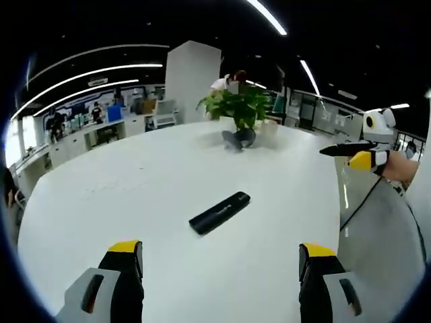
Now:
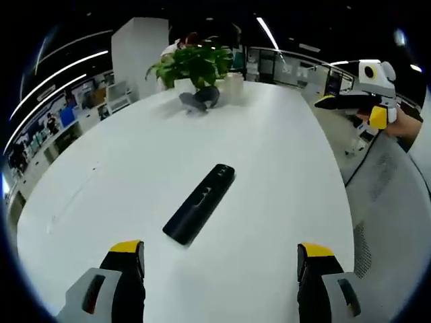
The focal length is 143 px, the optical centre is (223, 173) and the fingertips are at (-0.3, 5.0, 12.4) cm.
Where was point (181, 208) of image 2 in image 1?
[206, 212]
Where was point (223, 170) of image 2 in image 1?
[242, 196]
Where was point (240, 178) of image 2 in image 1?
[253, 204]
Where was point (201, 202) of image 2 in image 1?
[220, 211]
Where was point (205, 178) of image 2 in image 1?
[228, 198]
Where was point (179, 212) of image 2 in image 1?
[204, 214]
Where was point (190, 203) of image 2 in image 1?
[213, 210]
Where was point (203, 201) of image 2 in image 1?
[222, 211]
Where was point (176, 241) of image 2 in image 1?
[196, 231]
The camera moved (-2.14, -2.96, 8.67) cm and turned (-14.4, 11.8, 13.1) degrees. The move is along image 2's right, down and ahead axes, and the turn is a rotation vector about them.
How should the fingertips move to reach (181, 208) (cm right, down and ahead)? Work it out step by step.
Match in image 1: (206, 212)
Lens distortion: small
Without the rotation = (206, 212) rotated by (14.4, -11.8, -13.1) degrees = (182, 182)
Disparity in y = 182 - 208 = -26 px
Pixels from centre = 182 - 173 = 9 px
Depth = (focal length * move down - pixels from centre * move ahead) / disparity = (143 * (-2.96) - 9 * 8.67) / (-26) = (-423.28 - 78.03) / (-26) = -501.31 / (-26) = 19.3 cm
Right of the camera ~ -5.9 cm
Down from the camera ~ 5.1 cm
Offset = (right, down, depth) - fingertips = (-5.9, 5.1, 19.3) - (-0.3, 5.0, 12.4) = (-5.6, 0.1, 6.9) cm
Is that point where the fingertips would close? no
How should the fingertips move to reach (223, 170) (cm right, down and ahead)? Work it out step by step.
Match in image 1: (242, 196)
Lens distortion: too large to triangulate
Estimated depth ~ 24.4 cm
Right of the camera = (x - centre x) * depth / focal length = (223 - 223) * 24.4 / 143 = 0.0 cm
Down from the camera = (y - centre y) * depth / focal length = (170 - 173) * 24.4 / 143 = -0.5 cm
Offset = (right, down, depth) - fingertips = (0.0, -0.5, 24.4) - (-0.3, 5.0, 12.4) = (0.3, -5.5, 12.0) cm
Is that point where the fingertips would close? no
